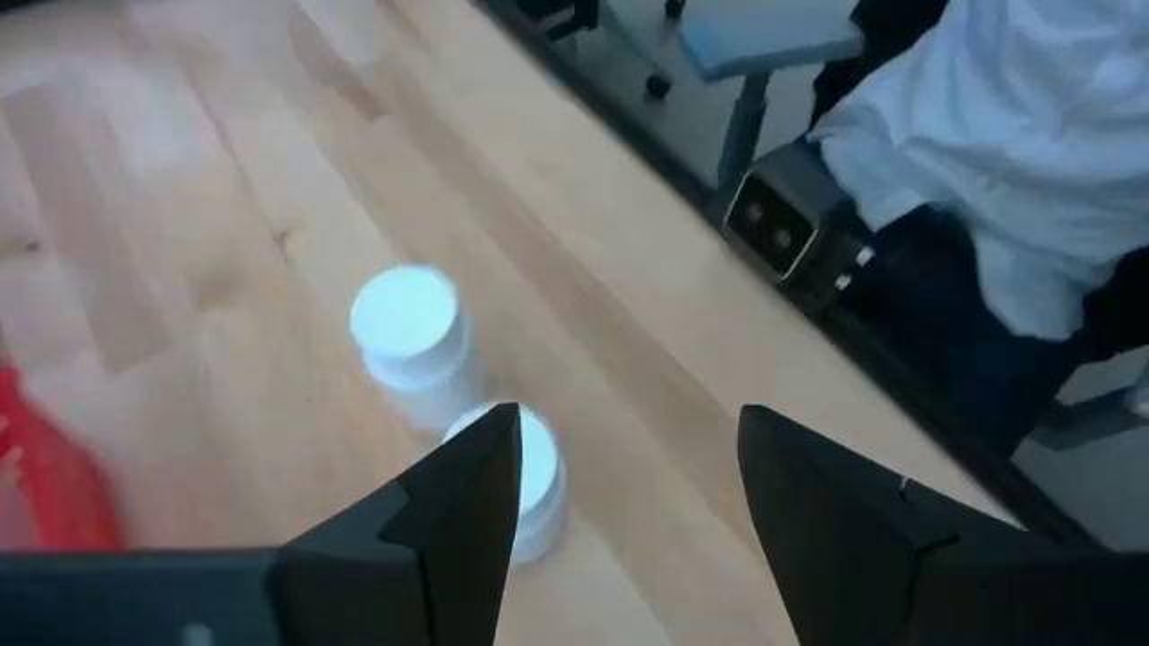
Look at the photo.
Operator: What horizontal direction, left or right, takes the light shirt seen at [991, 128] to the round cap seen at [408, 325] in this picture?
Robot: left
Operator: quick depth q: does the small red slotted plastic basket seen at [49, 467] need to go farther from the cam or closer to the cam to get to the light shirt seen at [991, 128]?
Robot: farther
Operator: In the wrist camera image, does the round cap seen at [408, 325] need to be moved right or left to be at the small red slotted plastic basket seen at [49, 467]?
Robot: left
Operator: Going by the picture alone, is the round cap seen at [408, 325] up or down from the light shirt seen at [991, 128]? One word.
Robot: down
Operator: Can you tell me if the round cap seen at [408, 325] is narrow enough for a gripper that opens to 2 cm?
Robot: no
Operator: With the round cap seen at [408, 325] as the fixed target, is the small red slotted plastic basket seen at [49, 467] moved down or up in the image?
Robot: up
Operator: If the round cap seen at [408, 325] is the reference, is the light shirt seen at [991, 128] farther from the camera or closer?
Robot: farther
